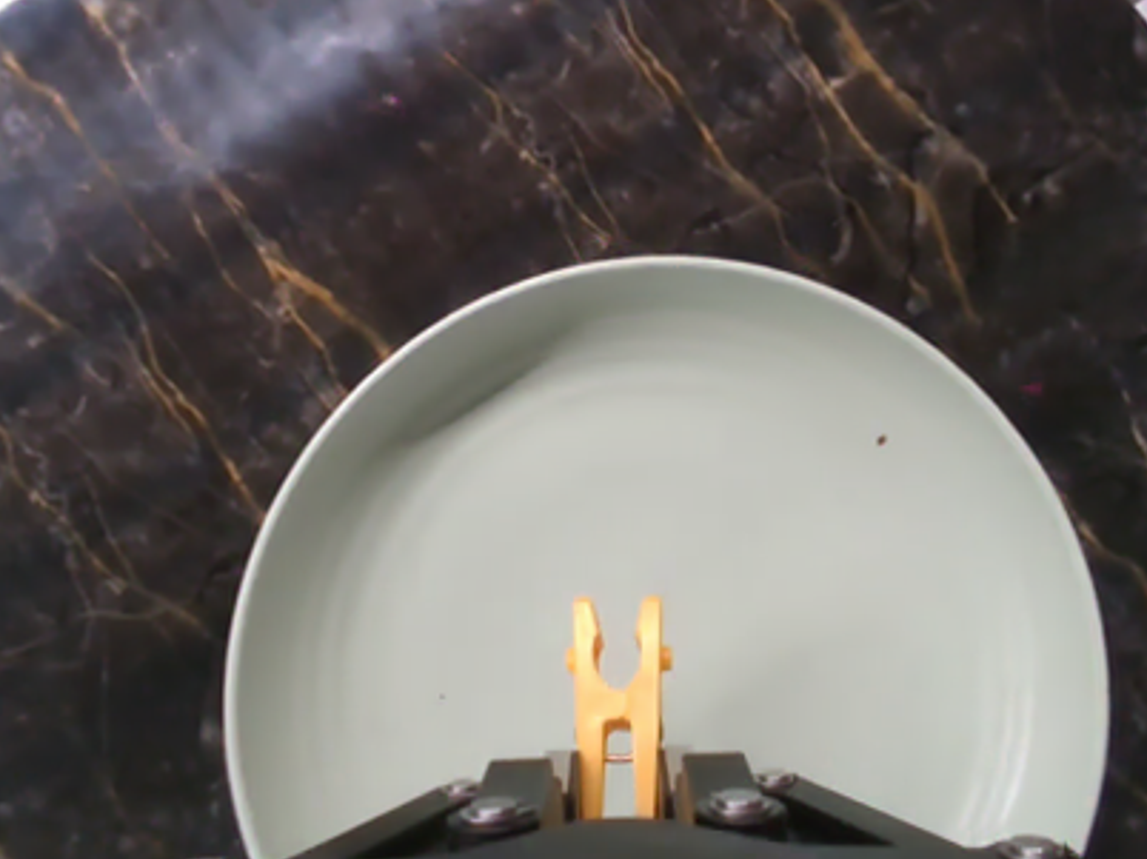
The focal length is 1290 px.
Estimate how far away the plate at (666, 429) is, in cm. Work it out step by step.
True size ≈ 18.7 cm
Opposite edges: (251, 567), (1078, 546)
Size in the image = sqrt((1078 - 251)^2 + (567 - 546)^2) = 827 px
Depth = focal length * true size / size in the image = 1290 * 18.7 / 827 = 29.2 cm
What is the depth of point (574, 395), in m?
0.32
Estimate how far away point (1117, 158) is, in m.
0.34
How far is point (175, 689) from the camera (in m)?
0.31
